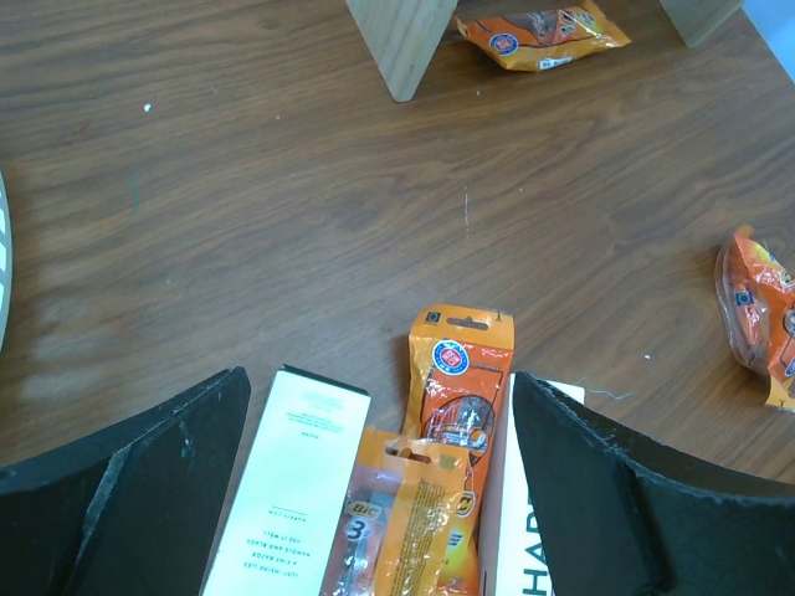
Query: When the orange BIC packet at (x=537, y=42) is pulled away from the orange snack packet at (x=754, y=286), which side of the orange BIC packet at (x=537, y=42) goes last, right or left?
Result: right
Query: If the orange BIC packet at (x=537, y=42) were knocked directly away from the orange snack packet at (x=754, y=286), would it slide toward the right or left edge of the picture?
Result: left
